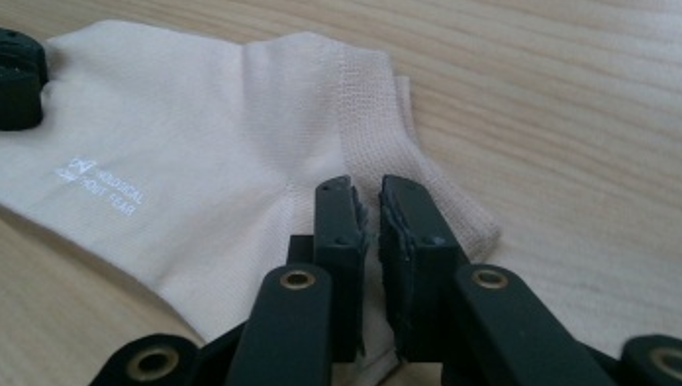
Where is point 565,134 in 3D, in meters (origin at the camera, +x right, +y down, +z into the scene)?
(0.062, -0.016, 0.118)

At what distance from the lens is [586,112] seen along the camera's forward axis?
12.0 cm

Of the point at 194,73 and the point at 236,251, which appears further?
the point at 194,73

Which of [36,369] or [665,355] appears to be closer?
[665,355]

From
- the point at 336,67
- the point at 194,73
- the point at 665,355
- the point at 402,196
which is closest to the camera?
the point at 665,355

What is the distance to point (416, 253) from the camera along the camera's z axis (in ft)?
0.234

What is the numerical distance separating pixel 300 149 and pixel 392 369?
2.24 inches

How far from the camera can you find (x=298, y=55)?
0.424ft

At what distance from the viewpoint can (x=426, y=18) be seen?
0.495 feet

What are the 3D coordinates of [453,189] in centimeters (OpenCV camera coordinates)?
(2.7, -0.1, 10.2)

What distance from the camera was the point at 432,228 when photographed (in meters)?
0.077

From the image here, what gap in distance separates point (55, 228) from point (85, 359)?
39 mm

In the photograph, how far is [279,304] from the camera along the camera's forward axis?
0.062m

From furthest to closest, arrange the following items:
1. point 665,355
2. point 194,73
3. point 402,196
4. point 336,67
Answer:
1. point 194,73
2. point 336,67
3. point 402,196
4. point 665,355

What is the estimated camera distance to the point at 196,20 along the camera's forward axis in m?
0.180

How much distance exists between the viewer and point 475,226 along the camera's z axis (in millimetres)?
95

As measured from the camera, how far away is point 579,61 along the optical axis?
0.422ft

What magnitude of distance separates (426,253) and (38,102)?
0.158 meters

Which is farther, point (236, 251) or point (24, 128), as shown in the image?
point (24, 128)

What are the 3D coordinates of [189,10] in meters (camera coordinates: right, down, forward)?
(-0.067, -0.080, 0.185)

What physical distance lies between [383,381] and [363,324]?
13mm

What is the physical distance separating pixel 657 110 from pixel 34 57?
207 millimetres

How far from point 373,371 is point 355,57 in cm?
7.9
